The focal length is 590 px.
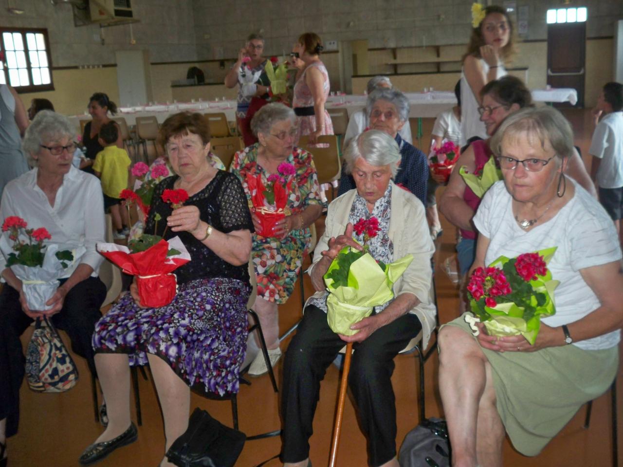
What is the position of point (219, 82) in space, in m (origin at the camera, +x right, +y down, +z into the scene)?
(-2.71, -4.47, 17.36)

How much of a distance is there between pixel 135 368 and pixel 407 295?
4.16ft

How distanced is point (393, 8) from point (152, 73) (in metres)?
7.24

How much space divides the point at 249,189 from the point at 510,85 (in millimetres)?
1377

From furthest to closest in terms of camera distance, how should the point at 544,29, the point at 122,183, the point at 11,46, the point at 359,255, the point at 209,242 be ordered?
the point at 544,29 → the point at 11,46 → the point at 122,183 → the point at 209,242 → the point at 359,255

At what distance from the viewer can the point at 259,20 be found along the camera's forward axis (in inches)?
714

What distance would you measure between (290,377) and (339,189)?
1.16 metres

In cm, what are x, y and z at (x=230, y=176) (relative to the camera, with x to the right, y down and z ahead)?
(-36, -25, 260)

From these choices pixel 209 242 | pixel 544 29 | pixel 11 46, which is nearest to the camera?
pixel 209 242

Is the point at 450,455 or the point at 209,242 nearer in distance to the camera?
the point at 450,455

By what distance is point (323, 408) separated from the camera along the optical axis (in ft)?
9.18

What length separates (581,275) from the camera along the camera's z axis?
6.20ft

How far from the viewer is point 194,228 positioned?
7.57ft

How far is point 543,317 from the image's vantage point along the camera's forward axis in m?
1.98

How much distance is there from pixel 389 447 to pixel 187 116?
1.67 metres

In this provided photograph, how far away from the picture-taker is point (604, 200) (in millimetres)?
4691

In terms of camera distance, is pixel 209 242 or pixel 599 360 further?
pixel 209 242

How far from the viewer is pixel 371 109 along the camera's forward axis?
11.1ft

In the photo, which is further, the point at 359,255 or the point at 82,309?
the point at 82,309

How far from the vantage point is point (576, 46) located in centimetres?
1540

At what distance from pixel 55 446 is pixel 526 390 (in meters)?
2.02

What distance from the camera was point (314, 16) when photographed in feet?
57.8

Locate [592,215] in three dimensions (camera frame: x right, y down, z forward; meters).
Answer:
(0.90, -0.06, 1.89)
